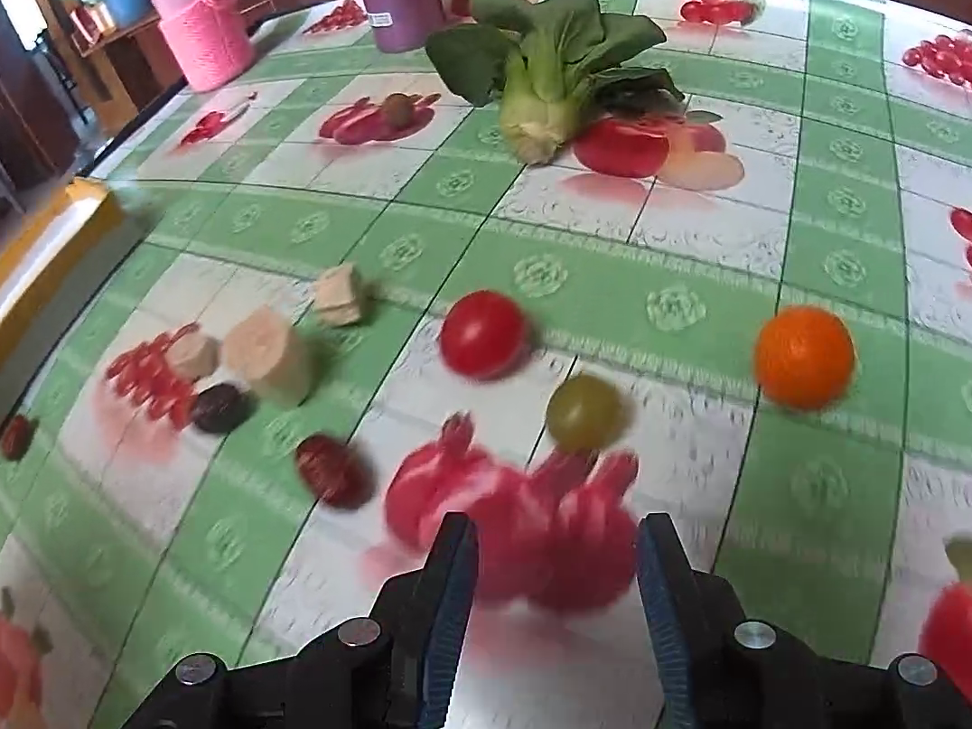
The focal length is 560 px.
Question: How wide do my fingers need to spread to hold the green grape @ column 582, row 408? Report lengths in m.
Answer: Roughly 0.025 m.

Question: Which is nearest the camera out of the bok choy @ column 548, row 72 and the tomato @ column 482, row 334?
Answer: Going with the tomato.

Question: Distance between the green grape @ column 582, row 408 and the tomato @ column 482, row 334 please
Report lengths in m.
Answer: That's roughly 0.044 m.

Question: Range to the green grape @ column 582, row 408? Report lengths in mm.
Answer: Somewhere near 171 mm.

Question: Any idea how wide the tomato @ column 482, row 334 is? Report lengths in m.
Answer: I'd put it at 0.033 m.

